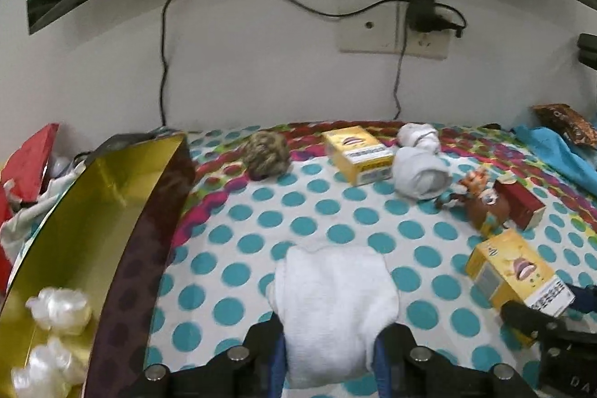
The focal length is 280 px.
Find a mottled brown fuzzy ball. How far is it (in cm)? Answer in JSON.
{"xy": [266, 154], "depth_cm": 28.7}
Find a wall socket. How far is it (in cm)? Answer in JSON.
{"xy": [375, 31], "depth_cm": 33.3}
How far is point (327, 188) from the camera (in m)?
0.30
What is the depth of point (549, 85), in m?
0.37
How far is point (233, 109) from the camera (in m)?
0.41
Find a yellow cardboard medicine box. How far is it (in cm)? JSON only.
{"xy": [364, 160], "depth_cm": 28.2}
